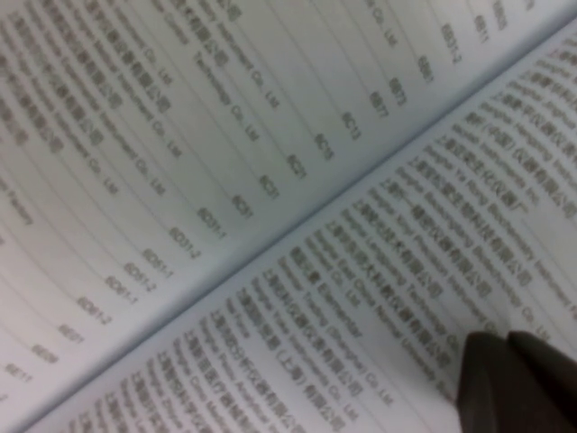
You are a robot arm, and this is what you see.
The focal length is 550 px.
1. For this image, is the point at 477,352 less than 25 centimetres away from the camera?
Yes.
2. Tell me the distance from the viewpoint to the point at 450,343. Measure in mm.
129 millimetres.
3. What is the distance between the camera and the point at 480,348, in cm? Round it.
11 centimetres.
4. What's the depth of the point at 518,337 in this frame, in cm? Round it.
11 centimetres.
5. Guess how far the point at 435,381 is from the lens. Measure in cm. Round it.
13 centimetres.
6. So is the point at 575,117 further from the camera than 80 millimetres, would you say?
Yes.
